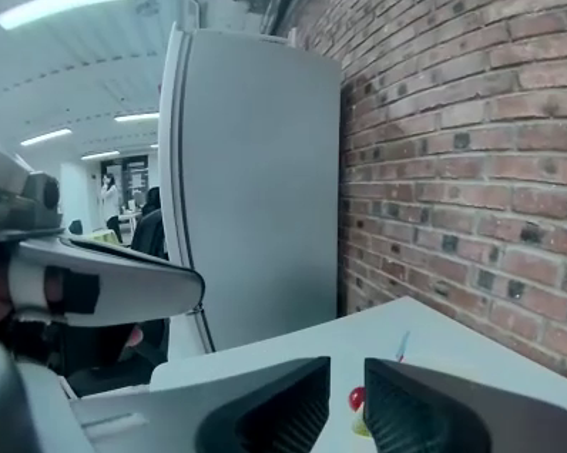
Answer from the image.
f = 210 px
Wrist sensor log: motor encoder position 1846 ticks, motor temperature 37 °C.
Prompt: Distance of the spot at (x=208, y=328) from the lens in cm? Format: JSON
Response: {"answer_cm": 64.6}

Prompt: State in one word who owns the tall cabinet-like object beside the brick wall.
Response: Unknown

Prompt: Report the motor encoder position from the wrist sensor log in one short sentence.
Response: The motor encoder position is 1846 ticks.

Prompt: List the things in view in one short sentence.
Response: There is a dark-fingered gripper, a white table with small red, yellowish and blue items, a tall pale cabinet-like object, a brick wall, part of a robot arm, ceiling lights and a person in the background.

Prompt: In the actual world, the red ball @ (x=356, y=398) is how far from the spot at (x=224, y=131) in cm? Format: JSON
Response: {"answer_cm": 65.0}

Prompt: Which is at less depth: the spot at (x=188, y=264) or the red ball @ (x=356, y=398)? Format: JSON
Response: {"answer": "red ball @ (x=356, y=398)"}

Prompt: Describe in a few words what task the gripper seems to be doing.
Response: Reaching for small tabletop objects

